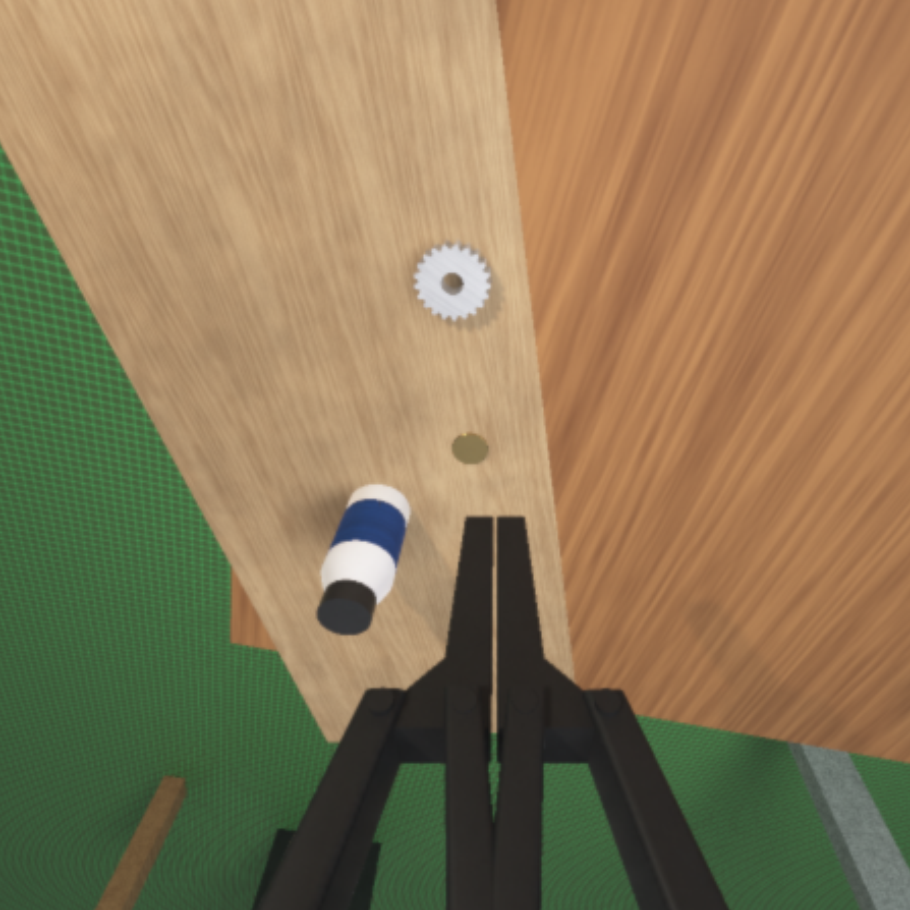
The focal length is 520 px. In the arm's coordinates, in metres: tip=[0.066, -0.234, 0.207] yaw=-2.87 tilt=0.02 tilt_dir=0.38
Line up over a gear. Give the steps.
Gear: pixel (452, 296)
Spot straight below the gripper: (502, 320)
Error right in the image ~ -0.025 m
Error up in the image ~ 0.017 m
Image right, in the arm's axes = (cos(yaw), sin(yaw)) = (cos(-2.87), sin(-2.87)) = (-0.963, -0.268)
Image up, in the arm's axes = (-sin(yaw), cos(yaw)) = (0.268, -0.963)
Move = error right * image right + error up * image up = -0.025 * (-0.963, -0.268) + 0.017 * (0.268, -0.963) = (0.029, -0.010) m
New position = tip + move = (0.066, -0.234) + (0.029, -0.010) = (0.095, -0.244) m
Length of the move = sqrt(0.029**2 + (-0.010)**2) = 0.031 m
Lined up before moving (within 0.02 m)? 0.031 >= 0.02, so no
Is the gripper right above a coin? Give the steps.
Coin: pixel (469, 448)
Spot straight below the gripper: (502, 320)
Error right in the image ~ -0.021 m
Error up in the image ~ -0.086 m
Image right, in the arm's axes = (cos(yaw), sin(yaw)) = (cos(-2.87), sin(-2.87)) = (-0.963, -0.268)
Image up, in the arm's axes = (-sin(yaw), cos(yaw)) = (0.268, -0.963)
Move = error right * image right + error up * image up = -0.021 * (-0.963, -0.268) + (-0.086) * (0.268, -0.963) = (-0.003, 0.088) m
New position = tip + move = (0.066, -0.234) + (-0.003, 0.088) = (0.063, -0.146) m
Length of the move = sqrt((-0.003)**2 + 0.088**2) = 0.088 m
Lined up (within 0.02 m)? 0.088 >= 0.02, so no
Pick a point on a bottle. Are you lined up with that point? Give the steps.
Bottle: pixel (363, 558)
Spot straight below the gripper: (502, 320)
Error right in the image ~ -0.077 m
Error up in the image ~ -0.119 m
Image right, in the arm's axes = (cos(yaw), sin(yaw)) = (cos(-2.87), sin(-2.87)) = (-0.963, -0.268)
Image up, in the arm's axes = (-sin(yaw), cos(yaw)) = (0.268, -0.963)
Move = error right * image right + error up * image up = -0.077 * (-0.963, -0.268) + (-0.119) * (0.268, -0.963) = (0.042, 0.135) m
New position = tip + move = (0.066, -0.234) + (0.042, 0.135) = (0.108, -0.099) m
Length of the move = sqrt(0.042**2 + 0.135**2) = 0.141 m
Lined up (within 0.02 m)? 0.141 >= 0.02, so no
